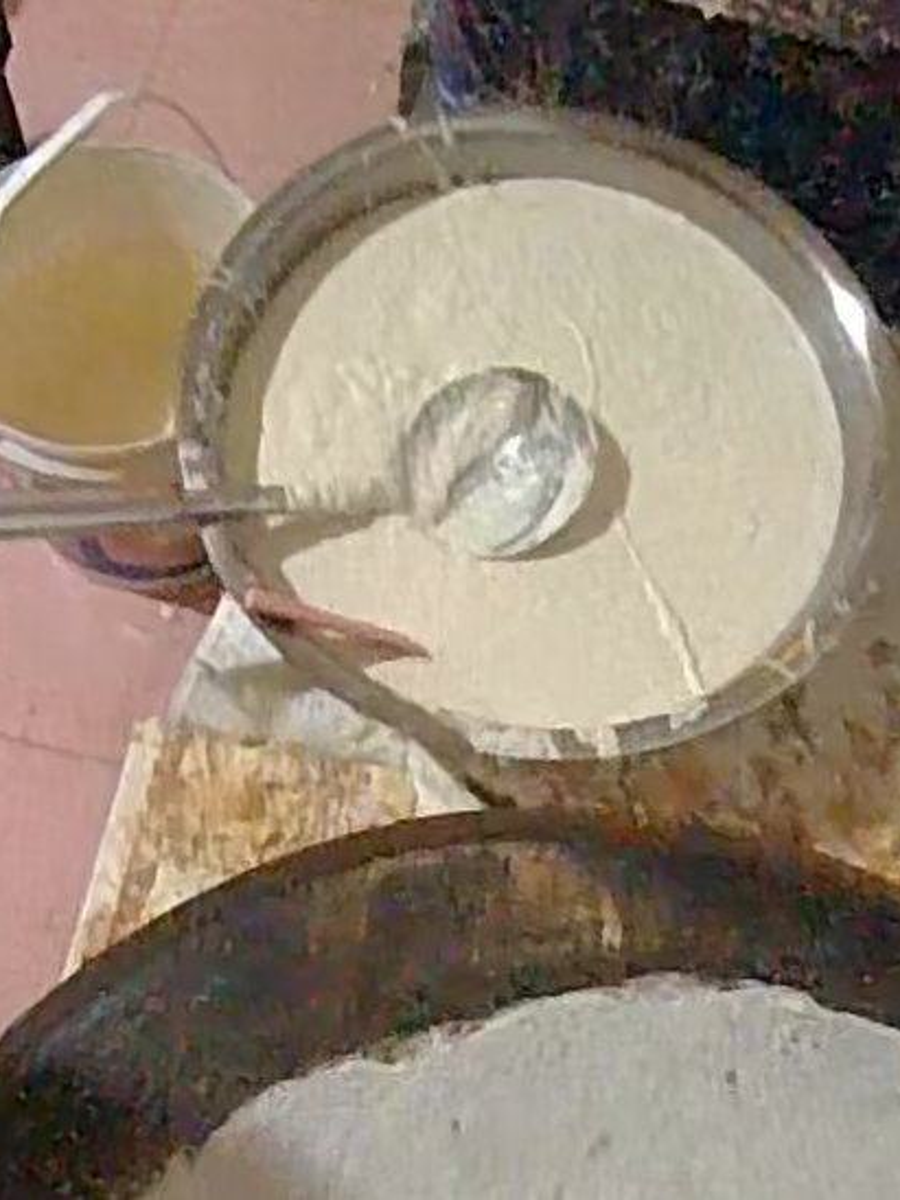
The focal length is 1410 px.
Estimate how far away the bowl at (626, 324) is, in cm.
81.3
